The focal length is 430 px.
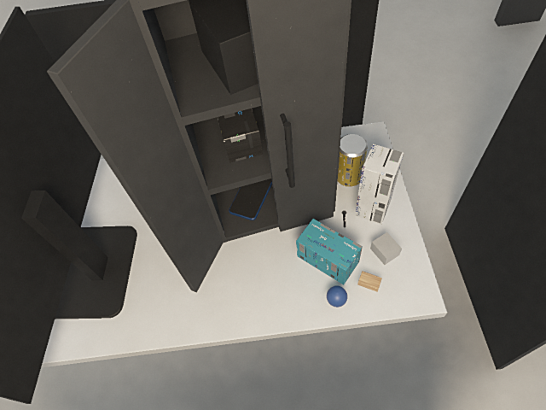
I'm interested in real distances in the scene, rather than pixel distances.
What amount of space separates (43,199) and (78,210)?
0.16 m

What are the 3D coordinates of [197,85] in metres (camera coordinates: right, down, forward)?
(-0.119, -0.188, 0.677)

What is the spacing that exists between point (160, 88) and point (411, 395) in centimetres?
128.5

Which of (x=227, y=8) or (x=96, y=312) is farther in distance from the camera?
(x=96, y=312)

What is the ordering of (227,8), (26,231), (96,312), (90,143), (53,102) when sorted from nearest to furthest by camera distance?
1. (227,8)
2. (26,231)
3. (53,102)
4. (96,312)
5. (90,143)

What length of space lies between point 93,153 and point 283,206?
0.46 meters

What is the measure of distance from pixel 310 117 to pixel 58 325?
68.2 centimetres

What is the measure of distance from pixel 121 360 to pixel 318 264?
3.290 feet

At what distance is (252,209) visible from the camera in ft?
3.25

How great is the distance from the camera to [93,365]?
1541 millimetres

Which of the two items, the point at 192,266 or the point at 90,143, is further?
the point at 90,143

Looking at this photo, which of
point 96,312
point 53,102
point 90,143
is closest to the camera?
point 53,102

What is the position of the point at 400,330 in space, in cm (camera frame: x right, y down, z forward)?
(45.1, 44.2, 151.9)

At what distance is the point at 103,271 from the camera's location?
0.95 m

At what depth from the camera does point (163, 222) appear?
69.7 cm

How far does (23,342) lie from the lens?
0.71 metres

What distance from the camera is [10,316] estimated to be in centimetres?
68.5

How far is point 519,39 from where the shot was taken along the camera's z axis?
227.1cm

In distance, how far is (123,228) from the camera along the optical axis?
3.316 ft

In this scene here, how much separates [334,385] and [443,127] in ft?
4.12

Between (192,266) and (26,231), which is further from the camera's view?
(192,266)

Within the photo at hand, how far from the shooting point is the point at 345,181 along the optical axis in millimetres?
1014

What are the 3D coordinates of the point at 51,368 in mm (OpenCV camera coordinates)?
(-797, 588, 1547)
